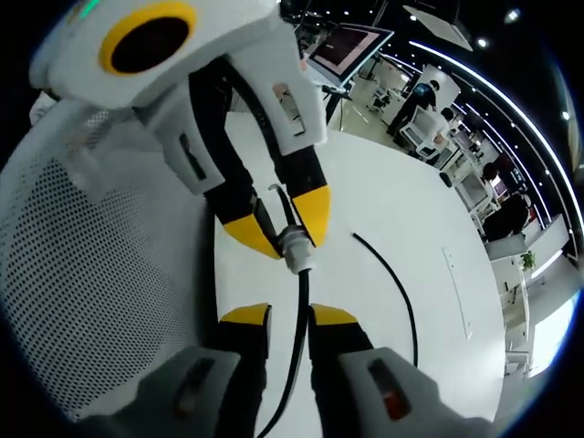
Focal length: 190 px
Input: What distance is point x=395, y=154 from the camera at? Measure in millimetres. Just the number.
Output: 652
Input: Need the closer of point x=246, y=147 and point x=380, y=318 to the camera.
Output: point x=380, y=318
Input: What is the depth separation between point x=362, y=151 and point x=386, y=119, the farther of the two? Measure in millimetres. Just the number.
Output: 2674
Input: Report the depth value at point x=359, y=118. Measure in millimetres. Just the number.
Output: 2875
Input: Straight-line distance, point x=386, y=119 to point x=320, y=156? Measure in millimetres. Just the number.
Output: 3880
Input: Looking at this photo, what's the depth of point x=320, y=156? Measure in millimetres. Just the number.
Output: 444
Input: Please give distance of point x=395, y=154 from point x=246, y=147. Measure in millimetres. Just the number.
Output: 585
